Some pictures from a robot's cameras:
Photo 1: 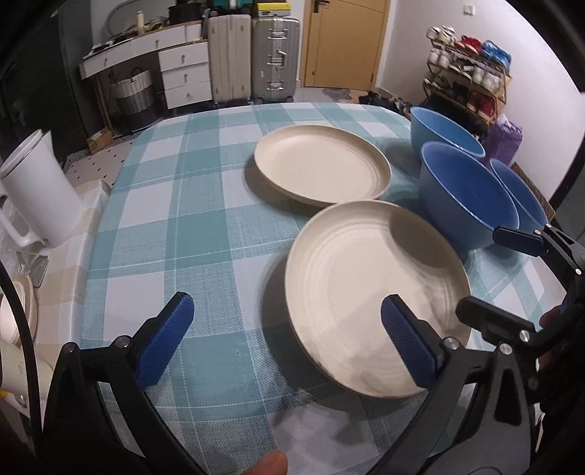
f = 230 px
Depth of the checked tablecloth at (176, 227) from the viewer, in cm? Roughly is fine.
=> 30 cm
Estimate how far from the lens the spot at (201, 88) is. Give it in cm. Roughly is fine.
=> 162 cm
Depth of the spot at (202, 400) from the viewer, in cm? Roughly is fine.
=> 16 cm
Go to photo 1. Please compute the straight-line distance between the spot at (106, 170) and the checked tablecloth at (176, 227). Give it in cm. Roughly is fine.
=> 165 cm
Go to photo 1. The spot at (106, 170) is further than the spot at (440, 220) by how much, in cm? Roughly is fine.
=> 102 cm
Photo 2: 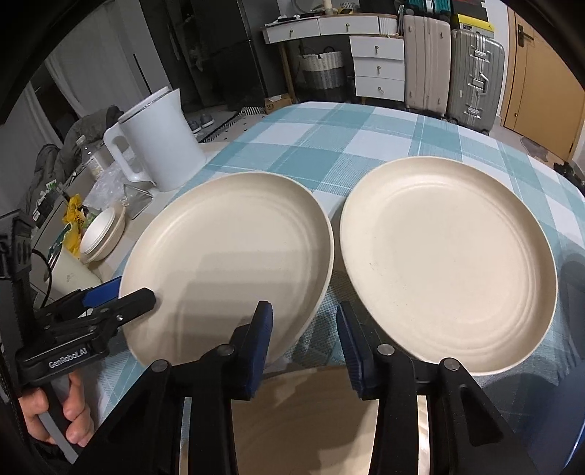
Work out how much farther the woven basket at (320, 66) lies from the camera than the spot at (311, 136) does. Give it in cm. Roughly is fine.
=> 112 cm
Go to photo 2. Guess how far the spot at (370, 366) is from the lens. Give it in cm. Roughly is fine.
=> 7 cm
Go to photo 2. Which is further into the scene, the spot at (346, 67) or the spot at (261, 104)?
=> the spot at (261, 104)
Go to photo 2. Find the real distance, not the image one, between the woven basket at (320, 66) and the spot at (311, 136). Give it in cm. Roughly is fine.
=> 182 cm
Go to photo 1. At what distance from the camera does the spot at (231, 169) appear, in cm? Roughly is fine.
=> 39 cm
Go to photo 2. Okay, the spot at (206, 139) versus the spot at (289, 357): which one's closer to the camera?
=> the spot at (289, 357)
